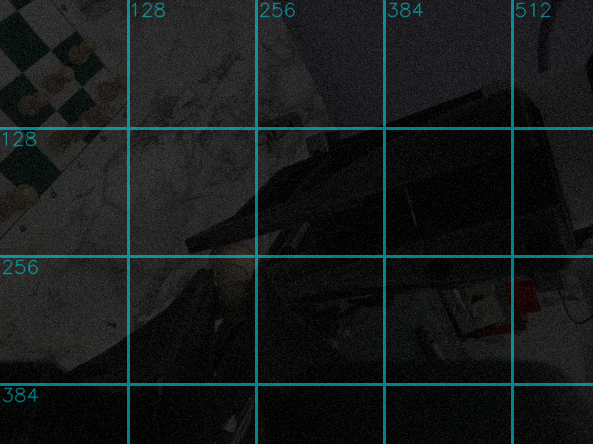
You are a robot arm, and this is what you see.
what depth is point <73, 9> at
40.4 cm
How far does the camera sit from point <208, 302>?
11.4 cm
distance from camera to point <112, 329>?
38.4 cm
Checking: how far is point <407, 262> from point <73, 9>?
39.0 cm
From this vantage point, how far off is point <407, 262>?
16.9 cm
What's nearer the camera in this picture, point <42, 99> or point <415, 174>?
Point <415, 174>
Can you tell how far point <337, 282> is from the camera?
16.6 cm
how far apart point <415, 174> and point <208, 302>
9.0 cm
